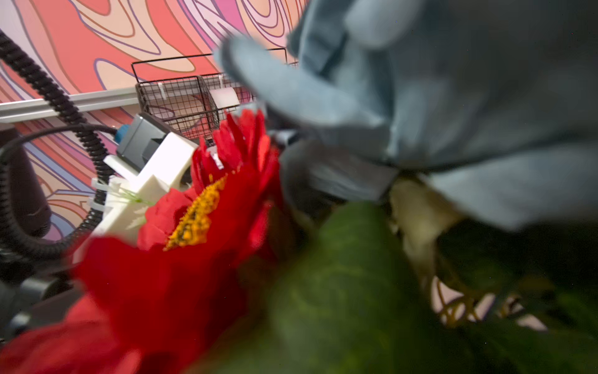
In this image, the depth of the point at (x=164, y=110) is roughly 47.0 cm.
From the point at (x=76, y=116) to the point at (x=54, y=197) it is 48.2 cm.
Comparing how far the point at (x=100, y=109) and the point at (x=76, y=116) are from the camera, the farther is the point at (x=100, y=109).
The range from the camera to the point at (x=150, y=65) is 44.9 cm.
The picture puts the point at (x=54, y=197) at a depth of 43.5 cm.
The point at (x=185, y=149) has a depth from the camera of 12.7 cm.
